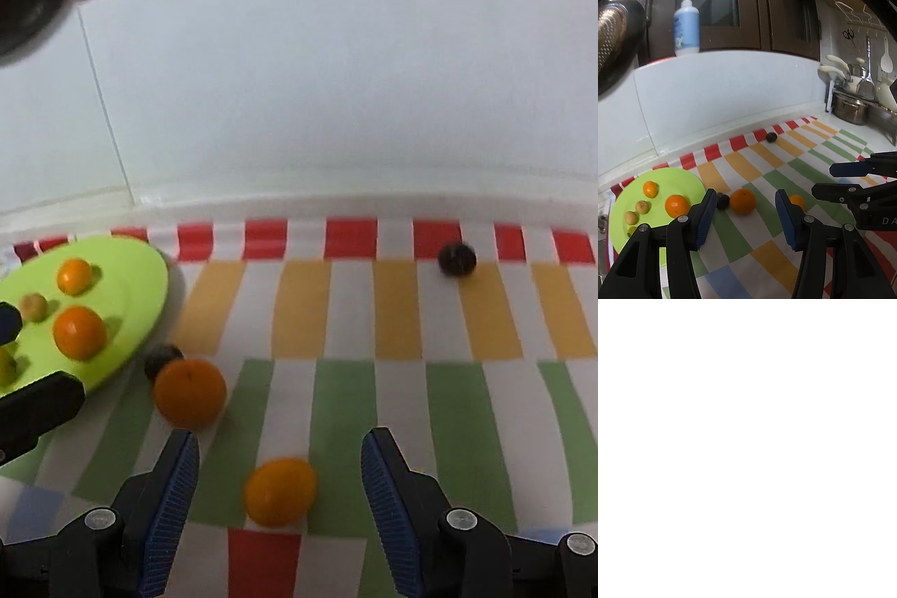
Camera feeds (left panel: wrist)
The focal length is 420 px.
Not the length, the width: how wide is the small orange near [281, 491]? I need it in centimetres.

3.4 cm.

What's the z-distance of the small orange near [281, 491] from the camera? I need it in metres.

0.182 m.

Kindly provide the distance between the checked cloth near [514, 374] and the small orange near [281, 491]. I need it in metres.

0.164 m.

